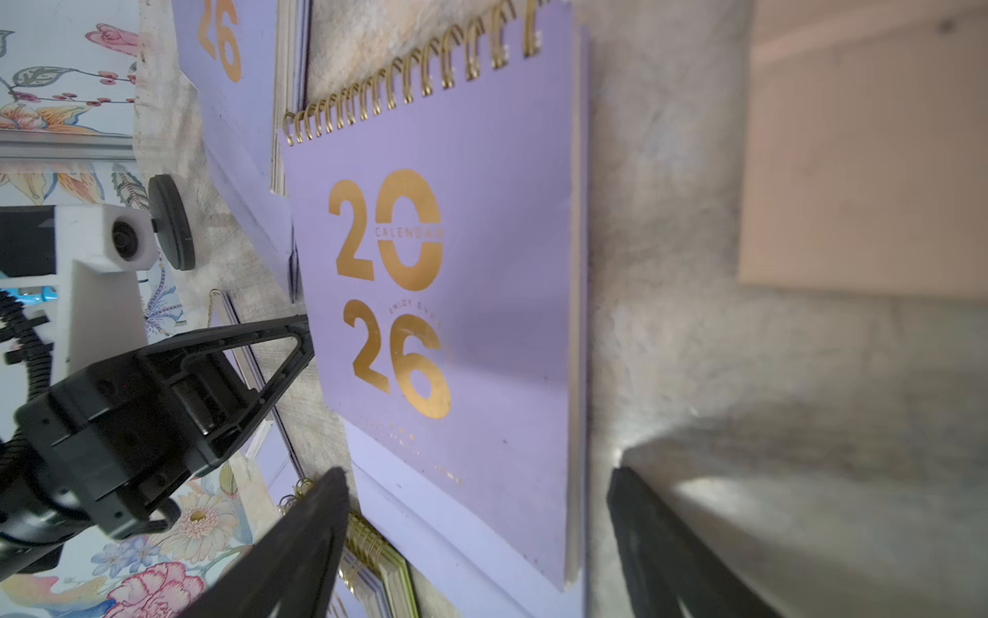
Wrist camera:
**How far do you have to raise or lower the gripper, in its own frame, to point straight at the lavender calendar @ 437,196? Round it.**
Up by 7 cm

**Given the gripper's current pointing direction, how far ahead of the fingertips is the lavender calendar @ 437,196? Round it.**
4 cm

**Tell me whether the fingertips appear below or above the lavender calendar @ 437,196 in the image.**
Below

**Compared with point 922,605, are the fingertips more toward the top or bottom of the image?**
Top

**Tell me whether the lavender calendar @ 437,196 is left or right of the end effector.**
Left

